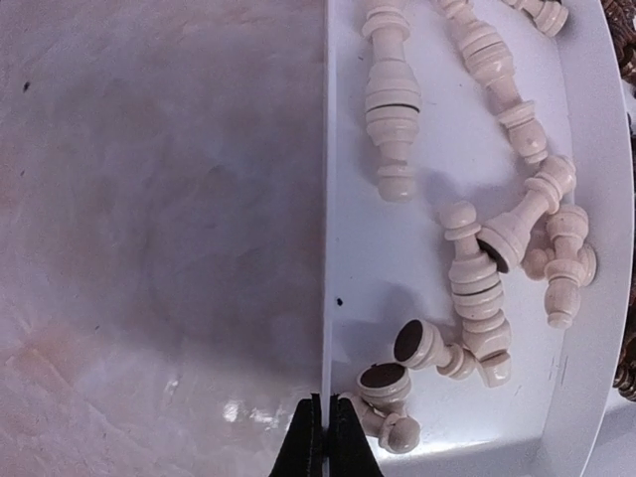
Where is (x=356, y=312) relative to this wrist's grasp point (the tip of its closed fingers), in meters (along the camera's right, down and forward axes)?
(0.011, -0.026, 0.023)

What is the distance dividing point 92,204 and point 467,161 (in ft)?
0.468

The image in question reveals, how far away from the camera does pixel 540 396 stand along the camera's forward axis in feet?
0.430

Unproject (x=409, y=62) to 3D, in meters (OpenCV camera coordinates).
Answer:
(0.035, -0.068, 0.120)

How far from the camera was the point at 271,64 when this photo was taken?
0.111 m

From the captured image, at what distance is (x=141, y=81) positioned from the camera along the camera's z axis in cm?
11.0

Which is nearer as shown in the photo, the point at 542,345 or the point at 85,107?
the point at 85,107

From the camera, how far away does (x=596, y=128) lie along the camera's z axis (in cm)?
12.3

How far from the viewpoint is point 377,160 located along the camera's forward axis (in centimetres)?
12.1

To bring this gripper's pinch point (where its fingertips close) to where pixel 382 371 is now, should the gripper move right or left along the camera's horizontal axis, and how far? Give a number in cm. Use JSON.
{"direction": "right", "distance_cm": 2.0}

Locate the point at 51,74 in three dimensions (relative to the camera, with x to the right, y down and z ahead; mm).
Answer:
(-114, -70, 108)

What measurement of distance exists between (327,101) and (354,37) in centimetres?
3.0

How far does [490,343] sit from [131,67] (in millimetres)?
171

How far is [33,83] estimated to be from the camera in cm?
10.7

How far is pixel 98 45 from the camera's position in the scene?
108mm

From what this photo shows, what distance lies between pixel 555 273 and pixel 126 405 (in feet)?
0.605

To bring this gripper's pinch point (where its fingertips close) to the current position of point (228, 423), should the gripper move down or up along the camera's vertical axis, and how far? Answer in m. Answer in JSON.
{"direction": "down", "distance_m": 0.020}

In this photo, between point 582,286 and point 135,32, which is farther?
point 582,286

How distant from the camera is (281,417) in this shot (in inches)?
4.72

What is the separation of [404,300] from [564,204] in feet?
0.292

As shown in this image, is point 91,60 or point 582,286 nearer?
point 91,60

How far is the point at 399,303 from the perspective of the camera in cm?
11.9

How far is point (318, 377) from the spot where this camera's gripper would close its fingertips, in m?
0.025

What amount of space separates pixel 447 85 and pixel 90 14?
15.3 centimetres

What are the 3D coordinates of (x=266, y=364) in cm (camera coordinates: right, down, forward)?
(-1.9, 4.4, 11.8)
